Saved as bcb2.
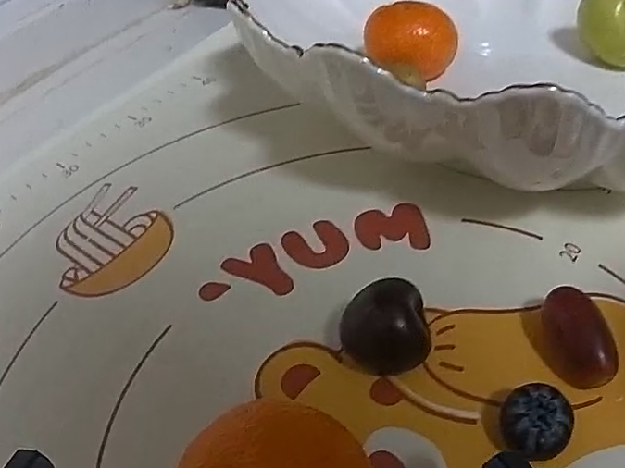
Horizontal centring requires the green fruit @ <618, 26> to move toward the left.
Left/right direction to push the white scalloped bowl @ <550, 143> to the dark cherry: left.
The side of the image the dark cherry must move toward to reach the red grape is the right.
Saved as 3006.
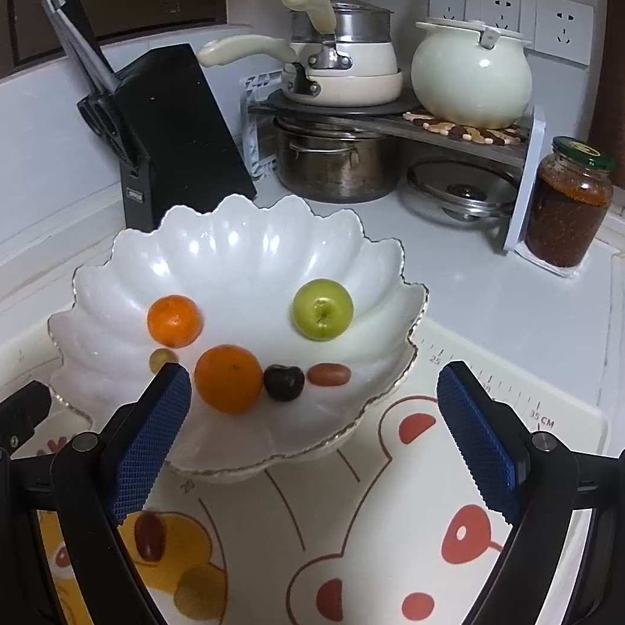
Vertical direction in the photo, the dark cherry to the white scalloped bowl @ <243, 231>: up.
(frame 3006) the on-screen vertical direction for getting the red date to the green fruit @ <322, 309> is up
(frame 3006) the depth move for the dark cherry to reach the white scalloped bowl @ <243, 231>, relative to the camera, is farther
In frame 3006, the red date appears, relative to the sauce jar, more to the left.
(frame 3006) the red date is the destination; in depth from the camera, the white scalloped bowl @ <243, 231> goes closer
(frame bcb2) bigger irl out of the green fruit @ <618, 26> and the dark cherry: the green fruit
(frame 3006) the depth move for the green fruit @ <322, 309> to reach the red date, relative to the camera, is closer
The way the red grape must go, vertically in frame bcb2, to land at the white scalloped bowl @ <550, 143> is up.
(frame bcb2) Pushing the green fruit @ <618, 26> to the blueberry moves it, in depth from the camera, closer
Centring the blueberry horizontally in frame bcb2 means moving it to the left.
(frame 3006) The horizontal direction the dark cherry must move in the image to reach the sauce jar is right.
